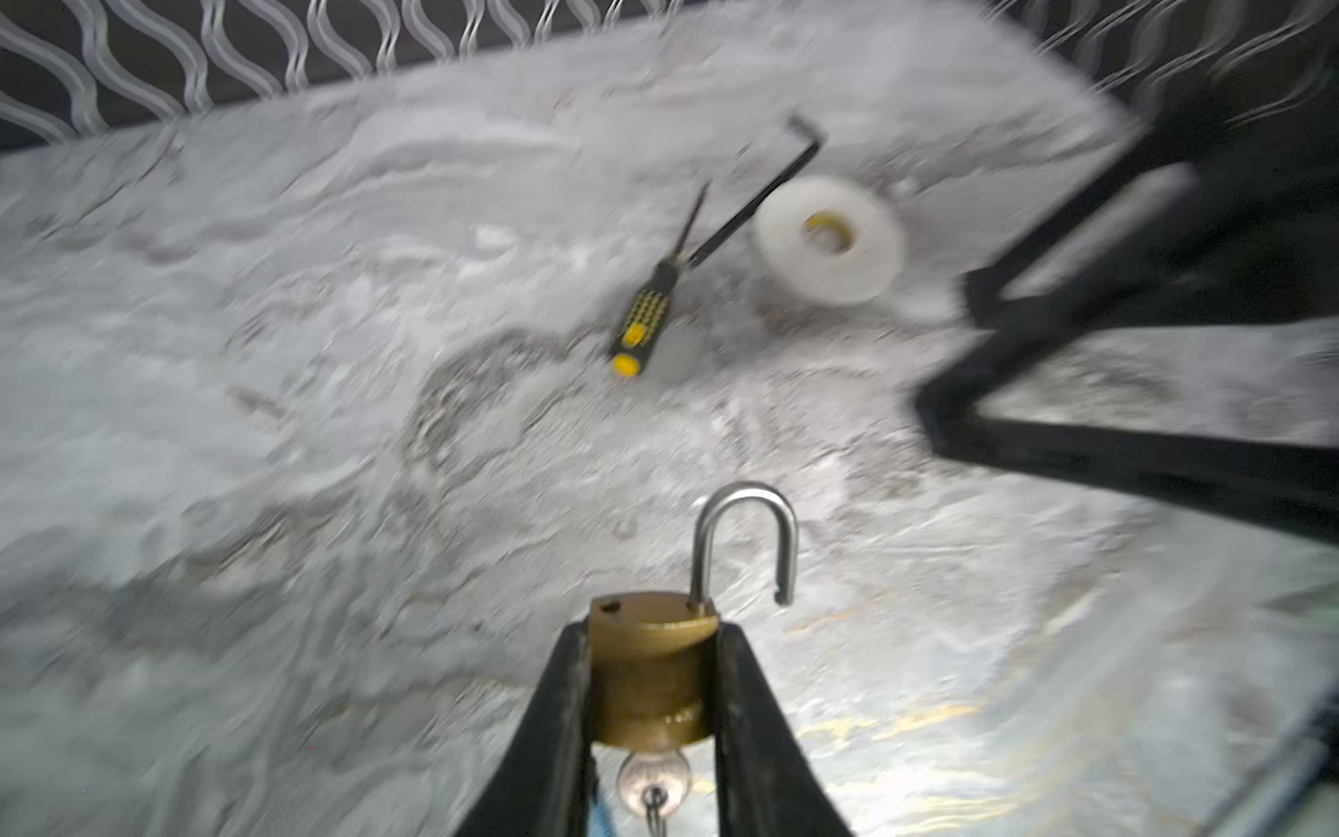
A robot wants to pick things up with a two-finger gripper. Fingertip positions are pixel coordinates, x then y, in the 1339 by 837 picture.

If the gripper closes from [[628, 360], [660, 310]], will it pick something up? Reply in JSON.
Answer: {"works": false, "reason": "too_narrow"}

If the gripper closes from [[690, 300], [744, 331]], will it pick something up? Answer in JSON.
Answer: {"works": false, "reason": "misses"}

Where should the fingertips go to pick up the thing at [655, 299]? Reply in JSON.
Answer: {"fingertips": [[626, 300], [683, 322]]}

